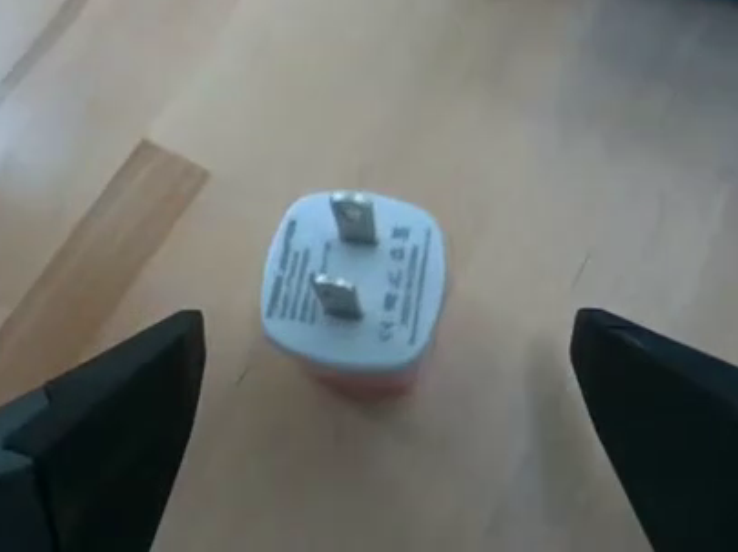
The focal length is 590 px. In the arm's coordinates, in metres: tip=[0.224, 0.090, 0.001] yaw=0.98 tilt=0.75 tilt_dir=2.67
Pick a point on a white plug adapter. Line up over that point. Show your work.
White plug adapter: at (356, 292)
Where the gripper would land: (393, 332)
Gap right in the image ≈ -0.004 m
Gap up in the image ≈ 0.003 m
Image right, in the arm's axes = (cos(yaw), sin(yaw)) = (cos(0.98), sin(0.98)) = (0.557, 0.830)
Image up, in the arm's axes = (-sin(yaw), cos(yaw)) = (-0.830, 0.557)
Move = gap right × image right + gap up × image up = -0.004 × (0.557, 0.830) + 0.003 × (-0.830, 0.557) = (-0.005, -0.002) m
Goal = tip + move = (0.224, 0.090) + (-0.005, -0.002) = (0.219, 0.088) m
Distance to move = √((-0.005)² + (-0.002)²) = 0.005 m
Lined up to begin with (within 0.02 m)? 0.005 < 0.02, so yes
